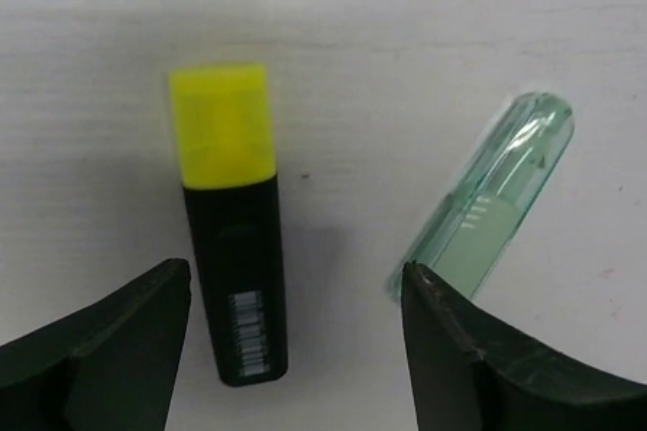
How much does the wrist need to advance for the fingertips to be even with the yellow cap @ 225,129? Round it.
Counting only the direction the gripper points, the yellow cap @ 225,129 is ahead of the jaw tips by 3 centimeters.
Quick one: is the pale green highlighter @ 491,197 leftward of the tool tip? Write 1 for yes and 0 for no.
0
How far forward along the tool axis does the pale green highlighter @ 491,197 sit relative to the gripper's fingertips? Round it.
Projected onto the approach axis, the distance from the fingertips to the pale green highlighter @ 491,197 comes to 4 centimeters.
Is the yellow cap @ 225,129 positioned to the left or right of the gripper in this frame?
To bring the tool in line with the yellow cap @ 225,129, nudge it left.
